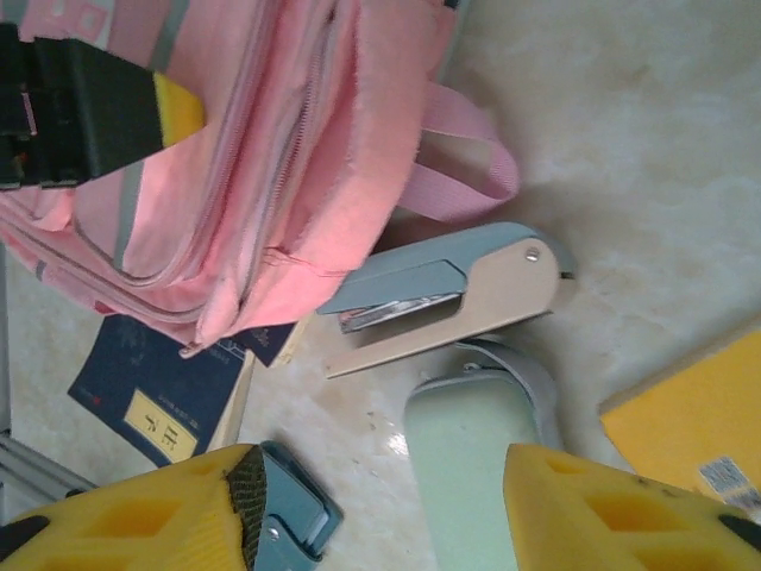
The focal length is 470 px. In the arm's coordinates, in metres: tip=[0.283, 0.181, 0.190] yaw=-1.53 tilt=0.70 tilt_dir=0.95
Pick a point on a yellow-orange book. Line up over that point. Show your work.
Yellow-orange book: at (685, 427)
Where the gripper would land: (575, 338)
Offset right in the image ≈ 0.049 m
Offset up in the image ≈ -0.034 m
Image right, in the arm's axes = (cos(yaw), sin(yaw)) = (cos(-1.53), sin(-1.53)) = (0.041, -0.999)
Image up, in the arm's axes = (-sin(yaw), cos(yaw)) = (0.999, 0.041)
Move = offset right × image right + offset up × image up = 0.049 × (0.041, -0.999) + (-0.034) × (0.999, 0.041) = (-0.032, -0.050) m
Goal = tip + move = (0.283, 0.181) + (-0.032, -0.050) = (0.251, 0.131) m
Distance to move = √((-0.032)² + (-0.050)²) = 0.059 m
Lined up before moving (within 0.02 m)? 0.059 ≥ 0.02, so no
